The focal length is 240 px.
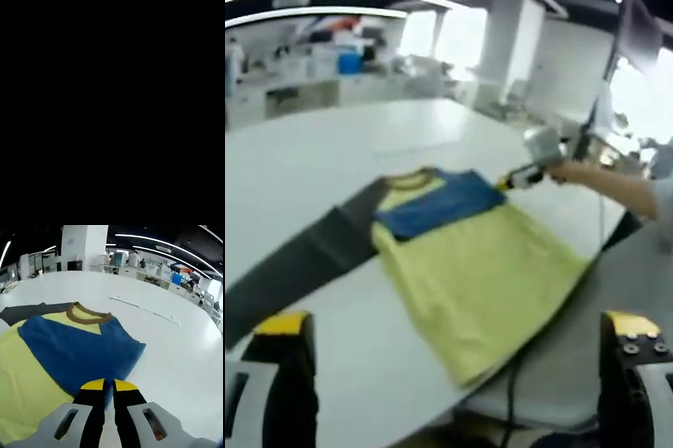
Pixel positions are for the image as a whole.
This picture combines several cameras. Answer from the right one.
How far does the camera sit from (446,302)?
31.9cm

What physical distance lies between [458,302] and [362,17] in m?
6.448

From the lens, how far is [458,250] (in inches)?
16.17

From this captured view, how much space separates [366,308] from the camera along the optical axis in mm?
298

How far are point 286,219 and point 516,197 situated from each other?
0.519 m

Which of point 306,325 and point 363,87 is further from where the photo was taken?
point 363,87

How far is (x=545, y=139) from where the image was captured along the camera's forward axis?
0.428 meters

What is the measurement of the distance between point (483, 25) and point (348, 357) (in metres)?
5.547

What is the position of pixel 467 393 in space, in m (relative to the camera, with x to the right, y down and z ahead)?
(0.019, 0.196, 0.232)

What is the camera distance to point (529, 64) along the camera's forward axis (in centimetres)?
387.9

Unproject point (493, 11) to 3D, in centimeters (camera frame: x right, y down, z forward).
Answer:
(82.6, -410.2, 327.9)

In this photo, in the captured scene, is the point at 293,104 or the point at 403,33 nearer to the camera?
the point at 293,104

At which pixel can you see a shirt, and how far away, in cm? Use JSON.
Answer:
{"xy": [469, 267], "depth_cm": 38.4}

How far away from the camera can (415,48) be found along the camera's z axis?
4.806m

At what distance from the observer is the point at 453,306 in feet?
1.046

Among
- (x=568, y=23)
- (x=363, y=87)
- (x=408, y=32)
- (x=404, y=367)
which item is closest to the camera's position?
(x=404, y=367)

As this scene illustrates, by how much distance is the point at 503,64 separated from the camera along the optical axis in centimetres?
372.1

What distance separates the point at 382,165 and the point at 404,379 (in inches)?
19.77
